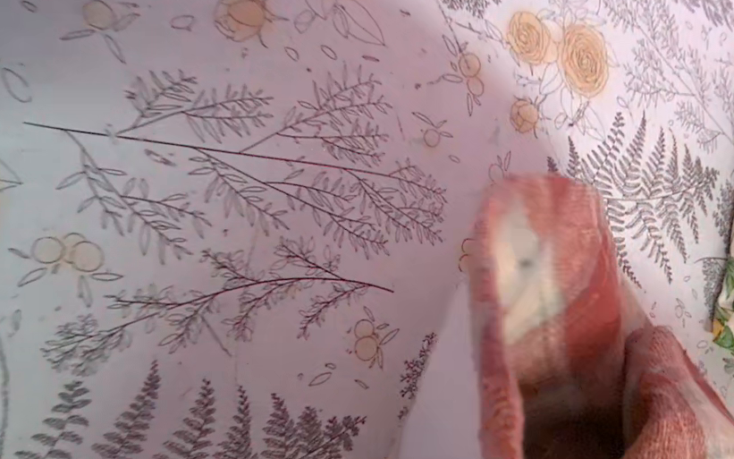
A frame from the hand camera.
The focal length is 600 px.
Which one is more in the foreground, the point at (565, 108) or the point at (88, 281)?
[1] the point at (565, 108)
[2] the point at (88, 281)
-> [2]
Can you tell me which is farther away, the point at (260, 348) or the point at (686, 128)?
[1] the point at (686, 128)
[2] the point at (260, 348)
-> [1]
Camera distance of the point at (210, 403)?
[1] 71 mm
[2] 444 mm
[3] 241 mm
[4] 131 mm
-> [3]
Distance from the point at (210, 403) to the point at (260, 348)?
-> 24 mm.
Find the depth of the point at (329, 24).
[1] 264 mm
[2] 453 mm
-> [1]
